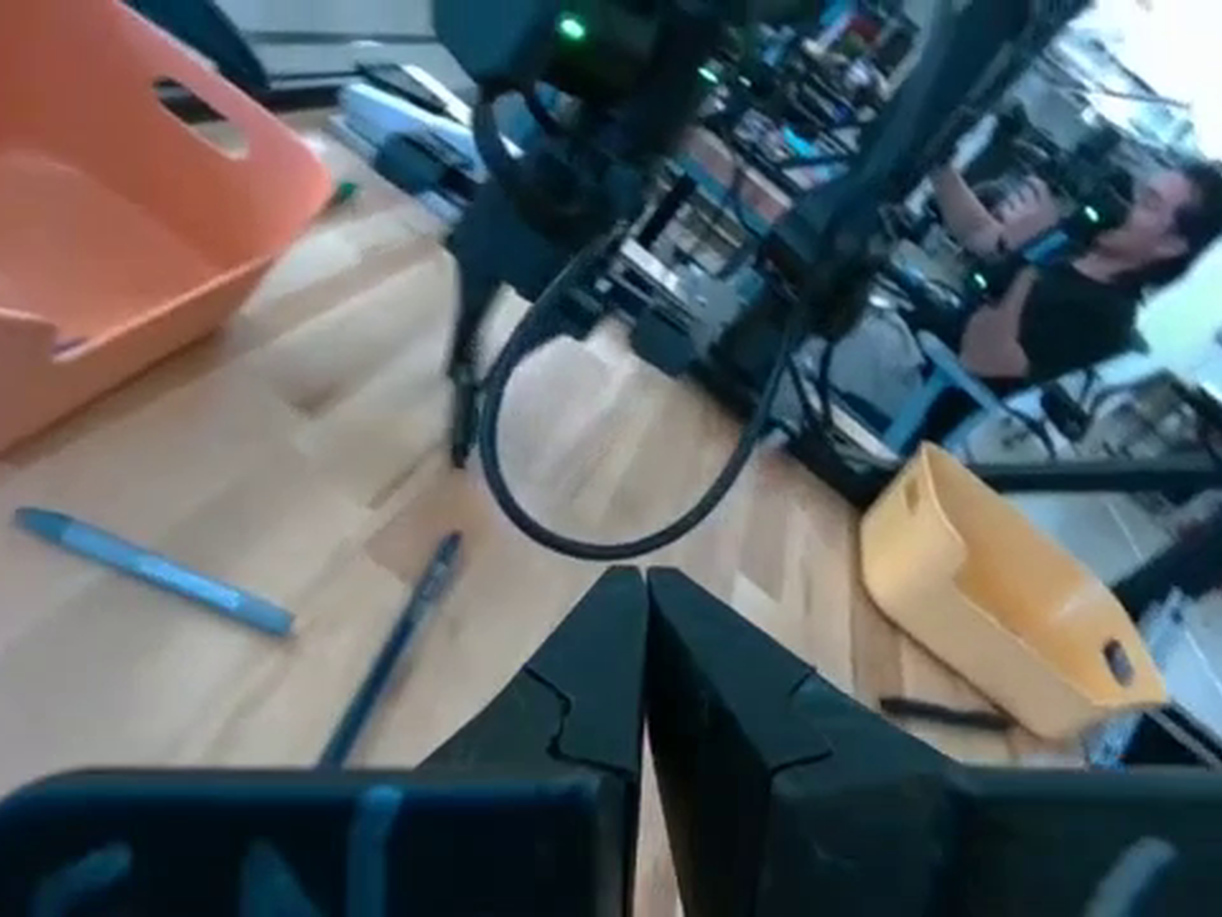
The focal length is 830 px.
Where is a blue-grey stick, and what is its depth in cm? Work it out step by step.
Pixel: (62, 531)
Edges: (16, 511), (290, 626)
Size in the image = √((290 - 16)² + (626 - 511)²) = 297 px
Real size ≈ 8.9 cm
Depth = focal length · real size / size in the image = 830 · 8.9 / 297 = 24.9 cm
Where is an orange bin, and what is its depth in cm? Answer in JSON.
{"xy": [19, 233], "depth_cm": 32.7}
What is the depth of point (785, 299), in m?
0.61
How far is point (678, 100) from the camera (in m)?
0.32
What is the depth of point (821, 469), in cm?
65.3
